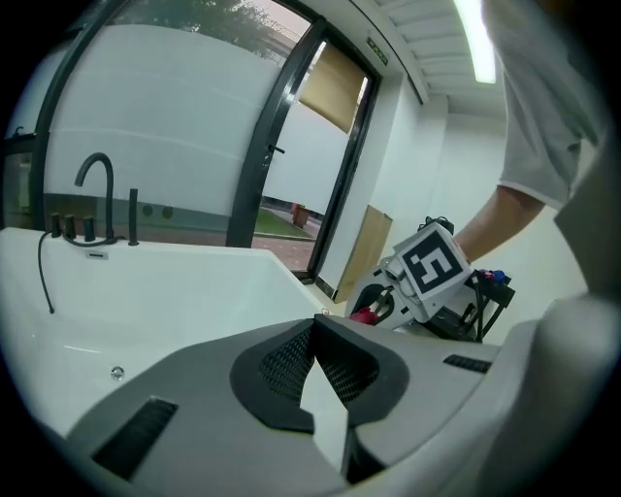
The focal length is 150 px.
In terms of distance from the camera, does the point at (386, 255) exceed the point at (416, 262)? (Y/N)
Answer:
Y.
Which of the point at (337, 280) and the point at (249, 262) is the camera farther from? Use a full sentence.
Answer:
Of the point at (337, 280) and the point at (249, 262), the one sitting further away is the point at (337, 280).
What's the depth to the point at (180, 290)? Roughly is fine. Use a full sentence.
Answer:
The point at (180, 290) has a depth from the camera of 42cm.
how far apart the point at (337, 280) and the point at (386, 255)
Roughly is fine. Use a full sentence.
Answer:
A string stretched from the point at (337, 280) to the point at (386, 255) would measure 71cm.
